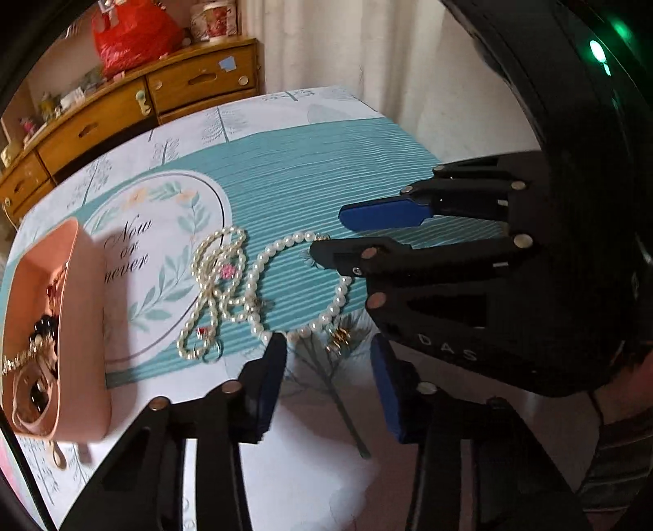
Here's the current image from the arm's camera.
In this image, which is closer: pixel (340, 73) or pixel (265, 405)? pixel (265, 405)
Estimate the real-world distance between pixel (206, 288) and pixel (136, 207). 13.8 centimetres
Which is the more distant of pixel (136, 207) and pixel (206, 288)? pixel (136, 207)
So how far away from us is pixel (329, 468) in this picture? 10.7 centimetres
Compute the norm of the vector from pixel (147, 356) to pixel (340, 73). 48.2 centimetres
